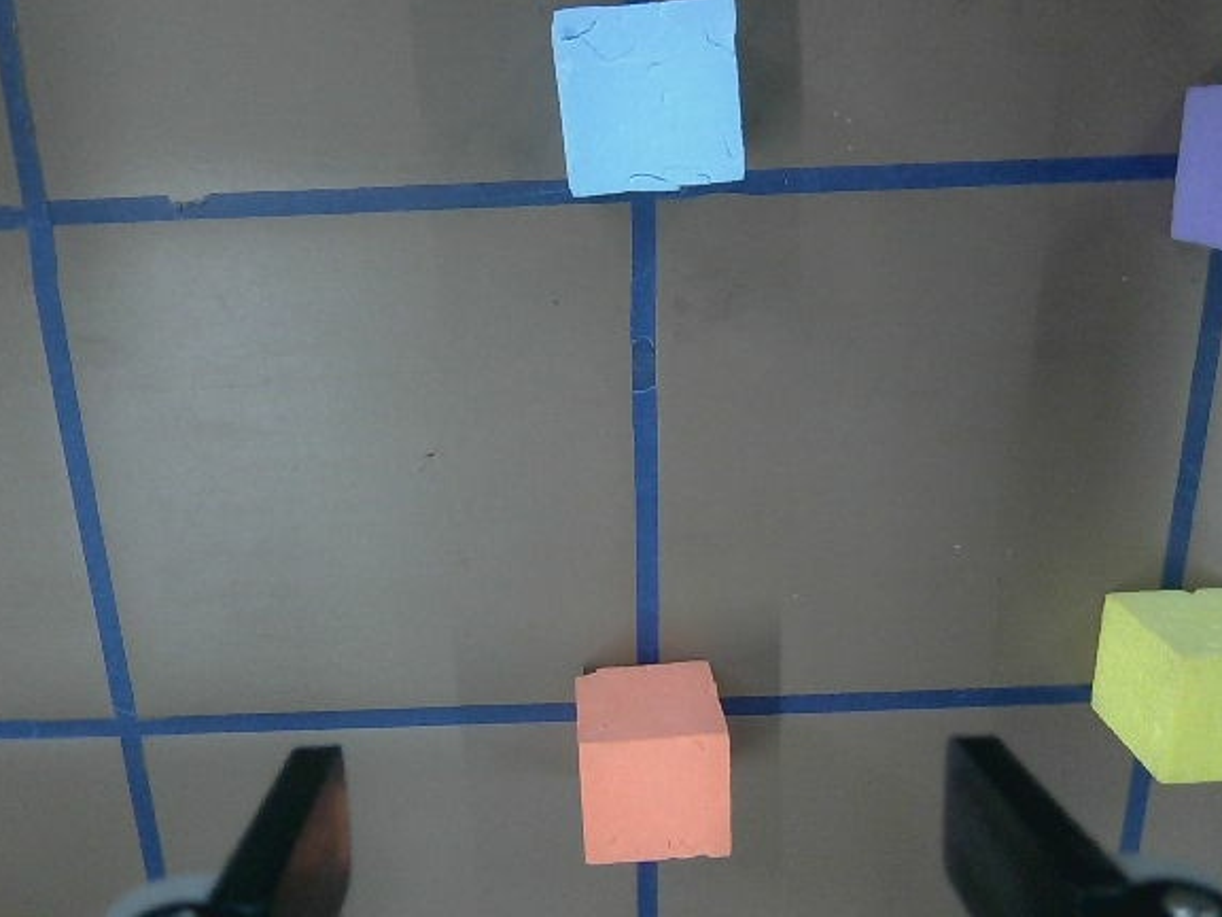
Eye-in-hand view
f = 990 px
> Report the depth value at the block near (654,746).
The block near (654,746) has a depth from the camera of 396 millimetres.
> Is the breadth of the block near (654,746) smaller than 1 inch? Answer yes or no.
No.
